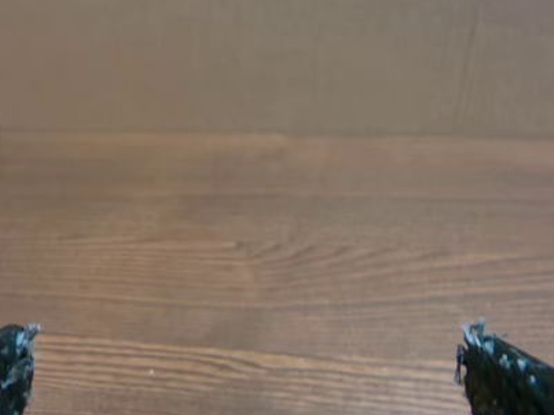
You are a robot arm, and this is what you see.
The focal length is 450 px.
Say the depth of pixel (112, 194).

About 48.7 centimeters.

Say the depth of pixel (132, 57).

About 58.9 centimeters.

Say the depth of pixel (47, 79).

About 61.5 centimeters.

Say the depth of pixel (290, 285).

About 35.9 centimeters.

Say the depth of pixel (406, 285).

About 35.7 centimeters.

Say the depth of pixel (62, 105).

About 63.4 centimeters.

